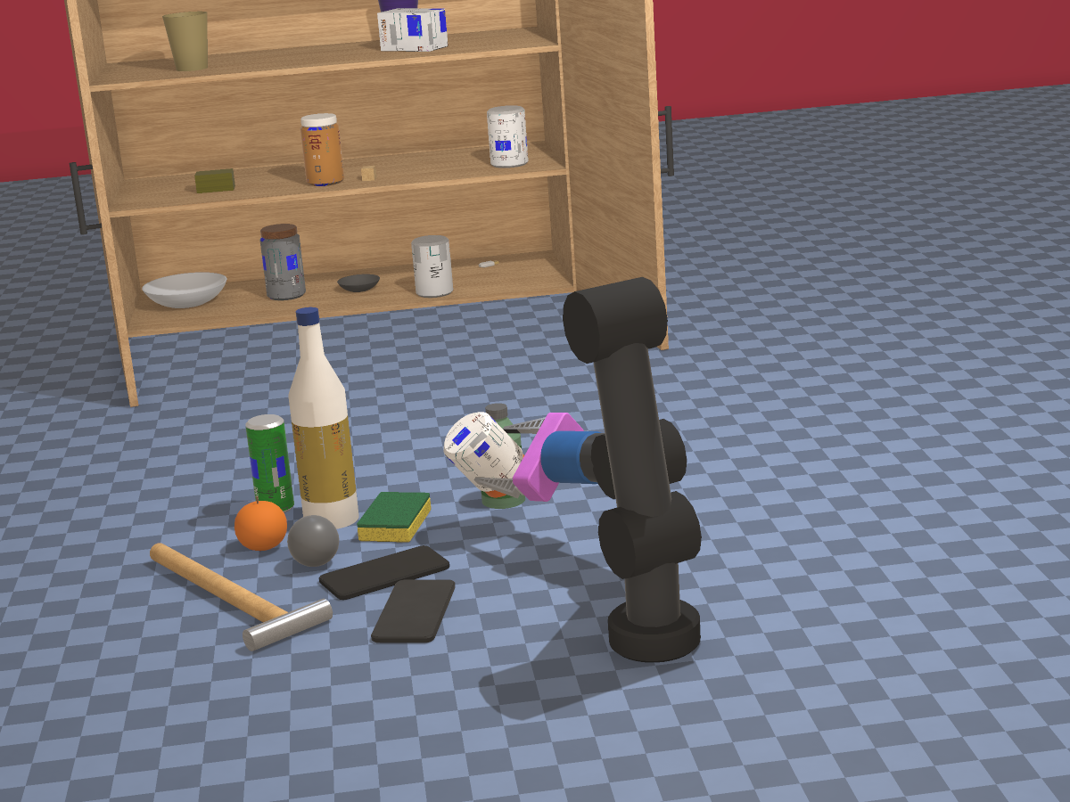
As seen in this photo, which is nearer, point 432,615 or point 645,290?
point 645,290

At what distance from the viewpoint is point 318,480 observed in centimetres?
231.1

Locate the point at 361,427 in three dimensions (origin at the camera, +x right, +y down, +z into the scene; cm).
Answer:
(-27.5, 4.2, 271.6)

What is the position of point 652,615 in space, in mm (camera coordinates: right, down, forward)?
(131, 240, 1916)

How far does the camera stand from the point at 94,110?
317.7 cm

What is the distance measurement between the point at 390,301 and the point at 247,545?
1.167m

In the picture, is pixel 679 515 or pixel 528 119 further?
pixel 528 119

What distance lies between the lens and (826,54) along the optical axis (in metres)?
5.052

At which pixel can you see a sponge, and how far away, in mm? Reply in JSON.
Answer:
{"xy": [394, 517], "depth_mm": 2293}

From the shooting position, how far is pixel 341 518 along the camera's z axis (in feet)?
7.658

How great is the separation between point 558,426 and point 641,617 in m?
0.333

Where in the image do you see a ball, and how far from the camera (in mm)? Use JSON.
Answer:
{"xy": [313, 541], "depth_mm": 2186}

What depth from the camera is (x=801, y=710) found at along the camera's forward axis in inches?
70.62

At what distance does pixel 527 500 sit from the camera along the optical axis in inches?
93.90

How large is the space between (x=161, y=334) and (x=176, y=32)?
0.570 meters

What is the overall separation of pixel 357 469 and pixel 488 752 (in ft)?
2.806

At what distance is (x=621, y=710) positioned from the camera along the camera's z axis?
1.820 metres

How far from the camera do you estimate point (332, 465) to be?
2.306m

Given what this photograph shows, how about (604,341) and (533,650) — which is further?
(533,650)
